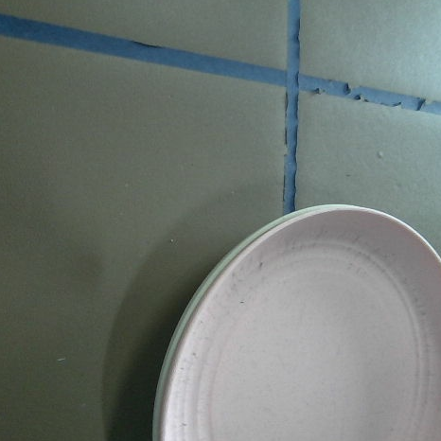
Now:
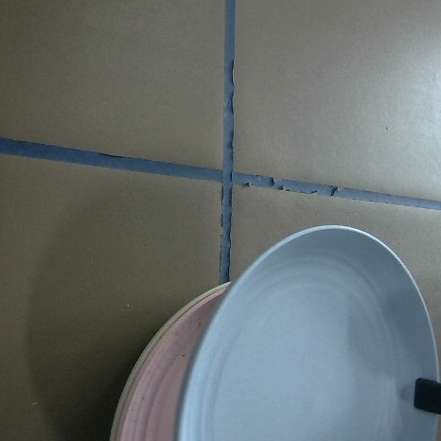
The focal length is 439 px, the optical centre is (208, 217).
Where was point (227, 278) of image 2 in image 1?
[293, 209]
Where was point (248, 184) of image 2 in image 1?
[318, 90]
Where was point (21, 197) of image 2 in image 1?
[31, 95]
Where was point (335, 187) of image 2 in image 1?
[422, 100]
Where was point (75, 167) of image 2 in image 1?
[99, 58]
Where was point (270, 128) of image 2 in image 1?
[345, 19]
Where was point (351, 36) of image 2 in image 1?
out of view
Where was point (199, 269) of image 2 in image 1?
[258, 196]
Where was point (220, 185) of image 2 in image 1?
[283, 90]
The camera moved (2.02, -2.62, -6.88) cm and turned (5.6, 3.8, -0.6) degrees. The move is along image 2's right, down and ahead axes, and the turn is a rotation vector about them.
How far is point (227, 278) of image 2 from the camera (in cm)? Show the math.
Match in image 1: (293, 209)
Lens distortion: small
With the camera's turn undone = (293, 209) rotated by (-5.6, -3.8, 0.6) degrees = (263, 253)
Shift in x = 263 − 227 = 36 px
Pixels from centre = 263 − 208 = 55 px
Depth = (focal length × move right − pixels from centre × move ahead) / shift = (439 × 2.02 − 55 × (-6.88)) / 36 = (886.78 − (-378.4)) / 36 = 1265.18 / 36 = 35.1 cm
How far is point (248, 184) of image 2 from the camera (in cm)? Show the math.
Match in image 1: (318, 90)
Lens distortion: small
With the camera's turn undone = (318, 90) rotated by (-5.6, -3.8, 0.6) degrees = (286, 138)
Shift in y = 138 − 184 = -46 px
Pixels from centre = 138 − 217 = -79 px
Depth = (focal length × move down − pixels from centre × move ahead) / shift = (439 × (-2.62) − (-79) × (-6.88)) / (-46) = (-1150.18 − 543.52) / (-46) = -1693.7 / (-46) = 36.8 cm
